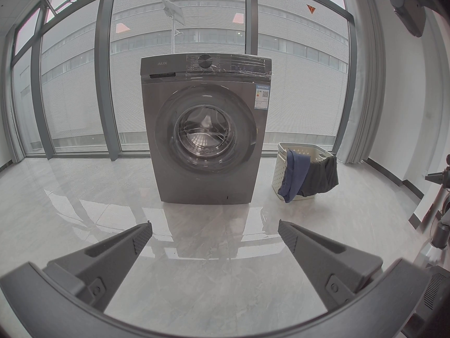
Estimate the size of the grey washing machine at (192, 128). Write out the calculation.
Actual span ≈ 58.0 cm
Opposite edges: (146, 128), (265, 128)
Span in pixels = 265 − 146 = 119 px
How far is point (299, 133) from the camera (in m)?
1.489
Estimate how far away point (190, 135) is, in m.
0.649
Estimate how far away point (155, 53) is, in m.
1.050
